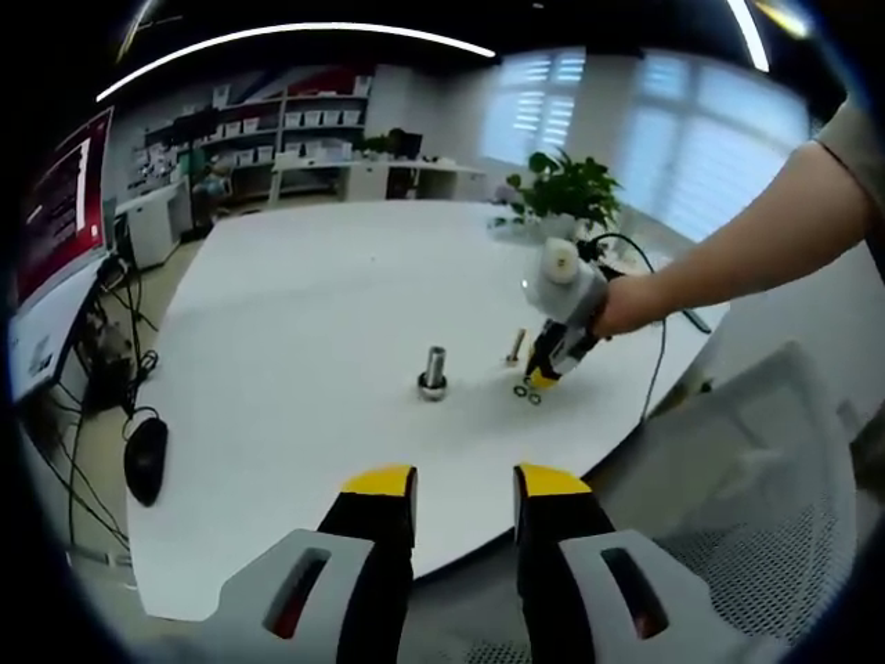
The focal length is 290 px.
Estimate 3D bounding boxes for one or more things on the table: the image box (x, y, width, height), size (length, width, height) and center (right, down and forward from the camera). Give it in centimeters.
- large metal bolt: [418, 346, 29, 55], [2.9, 2.5, 6.6], [-1.1, 5.3, 33.9] cm

